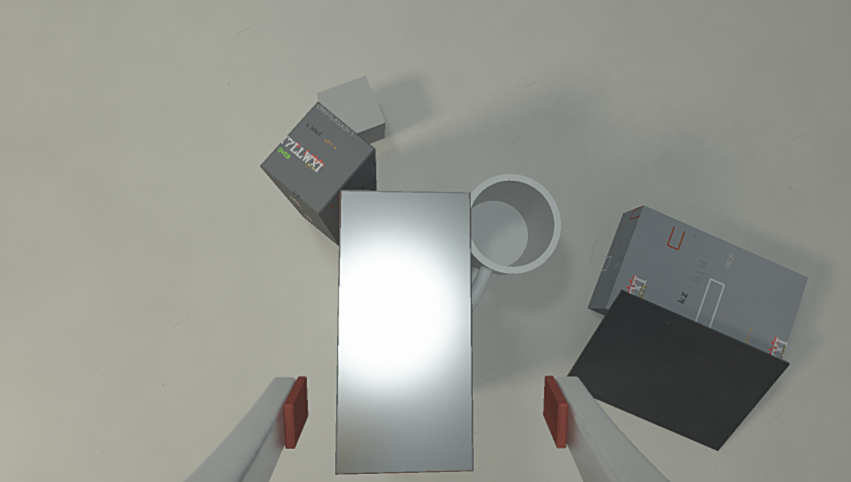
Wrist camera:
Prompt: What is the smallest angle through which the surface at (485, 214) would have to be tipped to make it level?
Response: Approximately 0 deg.

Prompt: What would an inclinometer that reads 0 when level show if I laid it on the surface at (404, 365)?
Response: Approximately 0 deg.

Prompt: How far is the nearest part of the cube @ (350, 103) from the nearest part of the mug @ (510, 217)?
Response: Approximately 8.4 cm.

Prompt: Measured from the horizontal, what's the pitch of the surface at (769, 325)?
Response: Approximately 0 deg.

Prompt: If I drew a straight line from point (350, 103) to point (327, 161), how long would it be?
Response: Approximately 14.3 cm.

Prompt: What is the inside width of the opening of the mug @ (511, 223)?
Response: Approximately 6.1 cm.

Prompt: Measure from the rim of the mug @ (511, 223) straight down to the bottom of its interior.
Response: Approximately 5.9 cm.

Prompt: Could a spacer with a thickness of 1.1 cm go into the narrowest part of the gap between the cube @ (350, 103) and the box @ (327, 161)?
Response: Yes.

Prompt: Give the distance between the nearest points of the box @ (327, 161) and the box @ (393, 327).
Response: Approximately 0.5 cm.

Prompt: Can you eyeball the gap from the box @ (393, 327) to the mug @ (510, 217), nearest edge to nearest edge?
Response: Approximately 1.2 cm.

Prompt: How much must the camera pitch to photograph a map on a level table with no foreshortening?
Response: Approximately 8 deg.

